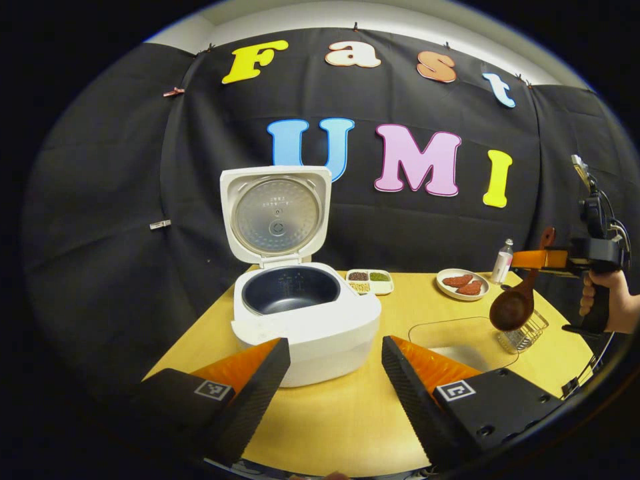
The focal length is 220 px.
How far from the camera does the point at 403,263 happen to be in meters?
0.838

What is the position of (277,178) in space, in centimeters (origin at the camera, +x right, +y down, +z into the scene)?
(-9.2, -14.7, 42.6)

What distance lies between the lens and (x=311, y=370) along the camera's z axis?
278 millimetres

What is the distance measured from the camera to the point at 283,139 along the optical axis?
2.378 feet

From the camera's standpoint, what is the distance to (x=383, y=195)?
76.2cm

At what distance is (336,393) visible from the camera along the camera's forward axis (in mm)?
297

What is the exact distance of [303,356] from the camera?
254 mm

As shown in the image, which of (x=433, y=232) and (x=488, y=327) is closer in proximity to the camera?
(x=488, y=327)

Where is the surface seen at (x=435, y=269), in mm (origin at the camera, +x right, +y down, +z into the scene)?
(505, 143, 827)

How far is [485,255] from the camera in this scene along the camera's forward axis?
77.9cm

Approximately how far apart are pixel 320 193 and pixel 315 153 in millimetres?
354

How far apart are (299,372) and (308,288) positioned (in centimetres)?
28.1

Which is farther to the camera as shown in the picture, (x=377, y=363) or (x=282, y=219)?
(x=282, y=219)

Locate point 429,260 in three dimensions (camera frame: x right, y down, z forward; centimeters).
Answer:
(46.6, 9.7, 81.9)

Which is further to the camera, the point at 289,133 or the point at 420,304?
the point at 289,133

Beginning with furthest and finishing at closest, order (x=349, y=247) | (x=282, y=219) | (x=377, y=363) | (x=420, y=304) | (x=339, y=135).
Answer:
(x=349, y=247) > (x=339, y=135) > (x=420, y=304) > (x=282, y=219) > (x=377, y=363)

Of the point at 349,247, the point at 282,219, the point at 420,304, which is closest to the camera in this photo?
the point at 282,219

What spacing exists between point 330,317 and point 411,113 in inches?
33.14

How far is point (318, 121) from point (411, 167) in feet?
1.321

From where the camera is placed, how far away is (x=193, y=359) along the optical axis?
355mm

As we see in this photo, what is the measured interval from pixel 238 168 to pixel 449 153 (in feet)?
2.772

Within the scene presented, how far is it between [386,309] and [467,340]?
26.0 centimetres

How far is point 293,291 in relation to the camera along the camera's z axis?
0.549m
